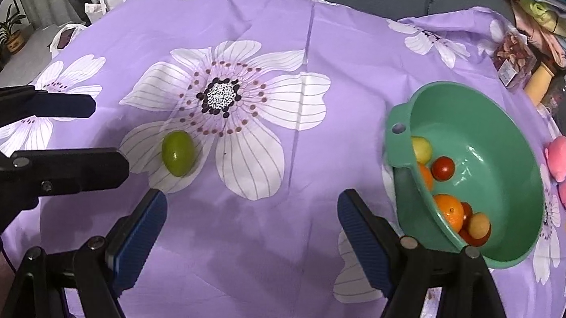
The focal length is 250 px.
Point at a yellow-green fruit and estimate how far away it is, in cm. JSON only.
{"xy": [178, 151], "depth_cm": 21.4}
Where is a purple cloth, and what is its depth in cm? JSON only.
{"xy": [252, 288], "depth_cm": 15.4}
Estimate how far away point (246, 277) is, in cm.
16.1
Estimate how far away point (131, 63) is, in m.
0.33
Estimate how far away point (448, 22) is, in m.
0.40
